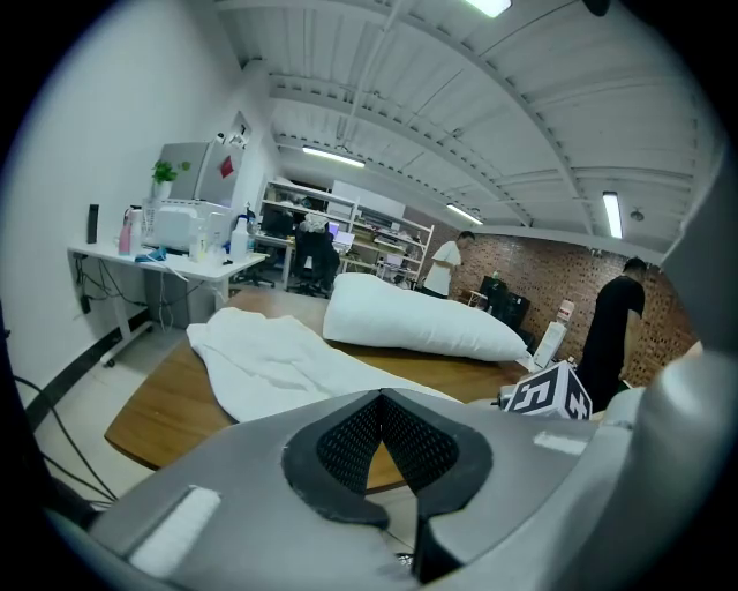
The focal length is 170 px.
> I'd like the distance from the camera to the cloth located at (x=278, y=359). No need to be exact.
roughly 0.3 meters
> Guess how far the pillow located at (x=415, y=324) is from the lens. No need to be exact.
roughly 0.4 meters
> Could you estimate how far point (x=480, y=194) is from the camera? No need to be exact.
roughly 3.1 meters
